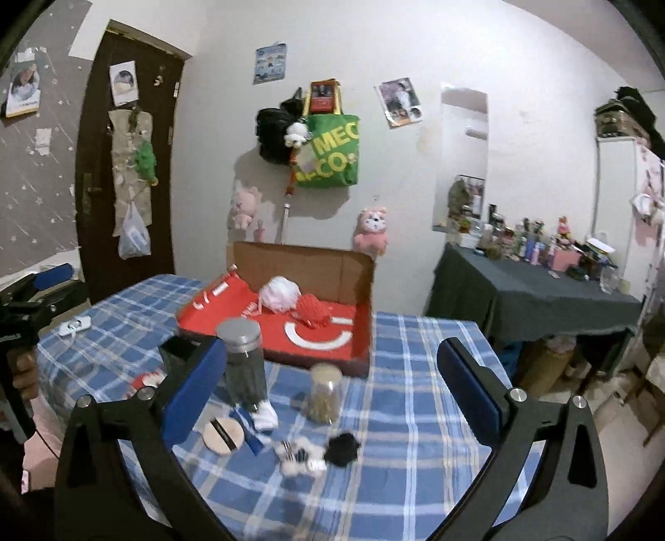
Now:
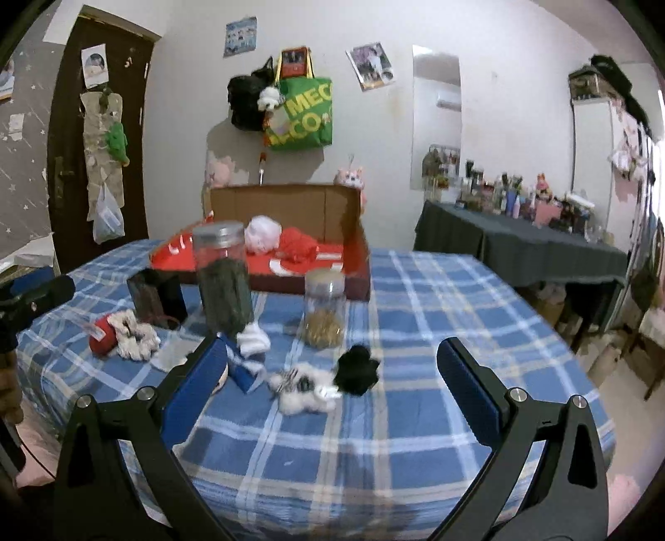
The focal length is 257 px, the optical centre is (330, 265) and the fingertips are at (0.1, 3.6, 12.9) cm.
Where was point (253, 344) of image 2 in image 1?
[264, 423]
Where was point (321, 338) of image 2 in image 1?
[320, 416]
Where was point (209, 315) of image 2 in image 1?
[230, 388]
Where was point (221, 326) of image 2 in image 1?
[239, 396]
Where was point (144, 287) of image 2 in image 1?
[173, 357]
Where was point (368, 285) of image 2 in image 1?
[368, 368]
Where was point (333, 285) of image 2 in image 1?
[331, 382]
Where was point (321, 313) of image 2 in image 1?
[321, 397]
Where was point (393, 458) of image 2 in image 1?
[355, 517]
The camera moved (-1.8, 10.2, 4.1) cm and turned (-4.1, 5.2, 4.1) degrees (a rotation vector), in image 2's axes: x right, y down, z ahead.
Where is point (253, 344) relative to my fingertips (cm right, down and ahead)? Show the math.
In image 1: (264, 423)
Lens distortion: too large to triangulate
Estimated depth ≈ 21.7 cm
Right of the camera ≈ -6.9 cm
Down from the camera ≈ 7.2 cm
Offset = (right, down, depth) - fingertips = (-6.9, 7.2, 21.7) - (0.1, 3.6, 12.9) = (-7.0, 3.6, 8.8) cm
Between the fingers? no
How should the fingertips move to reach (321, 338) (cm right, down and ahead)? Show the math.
In image 1: (320, 416)
Lens distortion: too large to triangulate
Estimated depth ≈ 26.4 cm
Right of the camera ≈ -1.0 cm
Down from the camera ≈ 7.7 cm
Offset = (right, down, depth) - fingertips = (-1.0, 7.7, 26.4) - (0.1, 3.6, 12.9) = (-1.1, 4.1, 13.5) cm
Between the fingers? no
